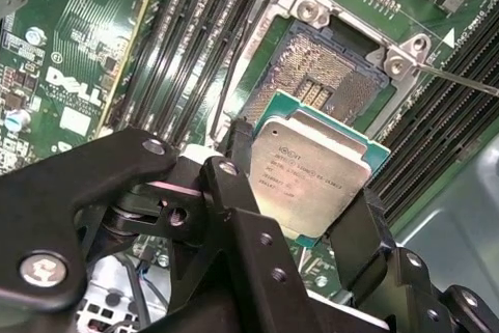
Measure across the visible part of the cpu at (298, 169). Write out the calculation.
Actual size ≈ 4.2 cm
Edge pixels: (252, 143), (351, 200)
Apparent size = sqrt((351 - 252)^2 + (200 - 143)^2) = 114 px
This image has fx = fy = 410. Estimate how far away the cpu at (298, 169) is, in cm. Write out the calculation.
Depth = focal length * actual size / apparent size = 410 * 4.2 / 114 = 15.1 cm
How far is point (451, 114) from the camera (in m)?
0.198
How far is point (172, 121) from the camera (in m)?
0.200
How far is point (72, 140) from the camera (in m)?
0.211
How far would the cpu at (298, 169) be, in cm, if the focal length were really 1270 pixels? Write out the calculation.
Depth = focal length * actual size / apparent size = 1270 * 4.2 / 114 = 46.8 cm
